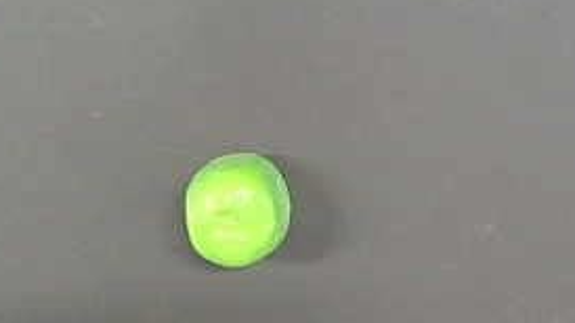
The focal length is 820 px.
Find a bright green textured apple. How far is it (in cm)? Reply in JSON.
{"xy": [240, 204], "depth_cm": 51.2}
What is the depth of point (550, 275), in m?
0.597
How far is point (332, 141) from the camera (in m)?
0.579
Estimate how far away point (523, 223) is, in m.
0.589
